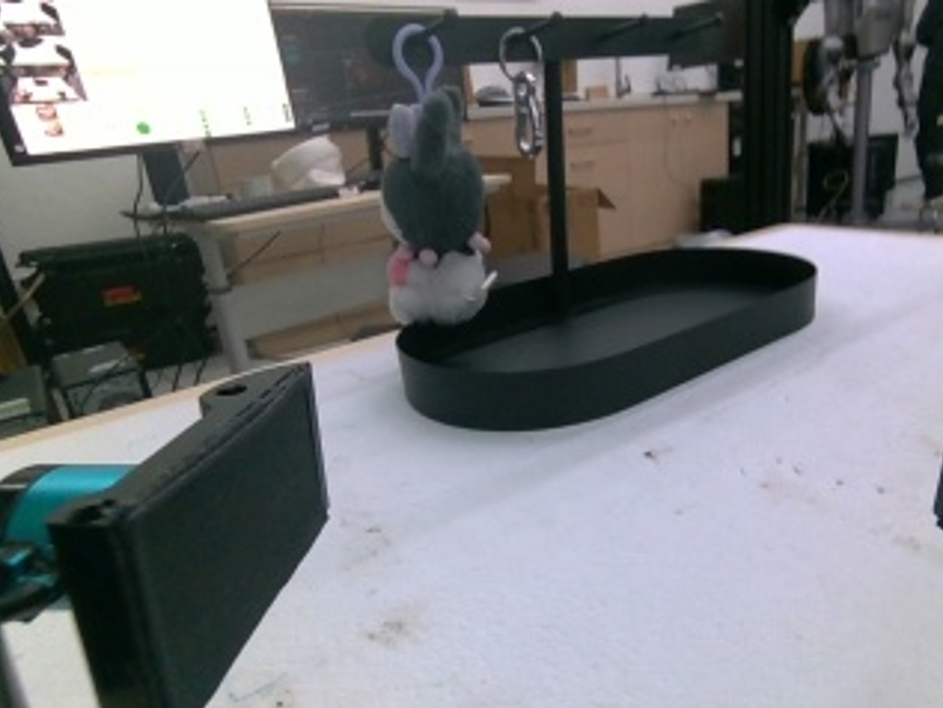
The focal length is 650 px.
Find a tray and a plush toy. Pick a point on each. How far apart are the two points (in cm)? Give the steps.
Tray: at (590, 337), depth ≈ 41.7 cm
Plush toy: at (432, 179), depth ≈ 32.9 cm
Offset across the image ≈ 11.5 cm
Depth offset = 41.7 − 32.9 = 8.8 cm
Straight-line distance = √(offset across the image² + depth offset²) = √(11.5² + 8.8²) = 14.5 cm
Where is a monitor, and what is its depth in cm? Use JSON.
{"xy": [111, 75], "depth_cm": 134.8}
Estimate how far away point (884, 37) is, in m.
3.248
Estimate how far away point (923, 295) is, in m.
0.449
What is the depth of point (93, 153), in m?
1.360
